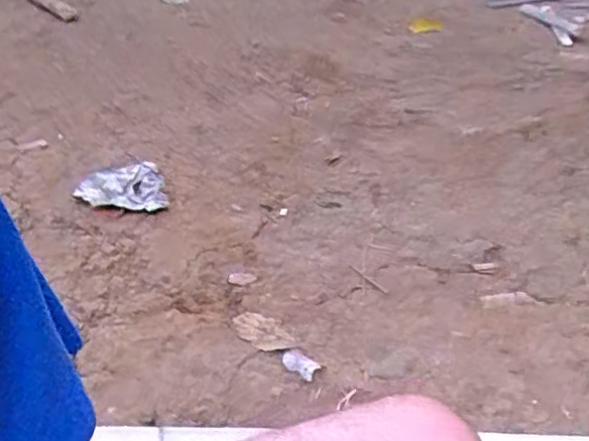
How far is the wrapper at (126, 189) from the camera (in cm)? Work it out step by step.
Endpoints: (73, 196), (163, 176)
Real size: about 21.0 cm
Size in the image = sqrt((163 - 73)^2 + (196 - 176)^2) = 92 px
Focal length: about 620 px
Distance = focal length * real size / size in the image = 620 * 21.0 / 92 = 141.5 cm
